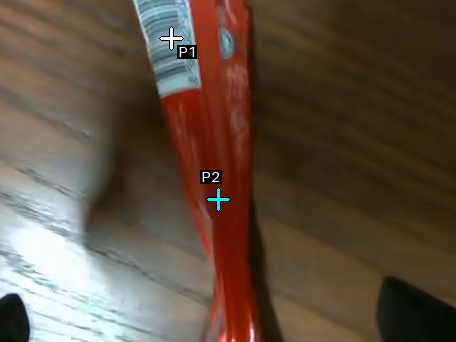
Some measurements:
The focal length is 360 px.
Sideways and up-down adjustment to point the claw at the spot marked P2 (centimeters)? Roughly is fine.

Move 1 centimetre right and 2 centimetres up to align with the spot marked P2.

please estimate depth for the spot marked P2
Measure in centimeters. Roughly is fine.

Roughly 11 centimetres.

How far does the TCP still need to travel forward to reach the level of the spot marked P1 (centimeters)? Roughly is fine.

4 centimetres from the fingertips.

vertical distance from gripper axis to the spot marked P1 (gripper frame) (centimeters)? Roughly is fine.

You need 7 centimetres up.

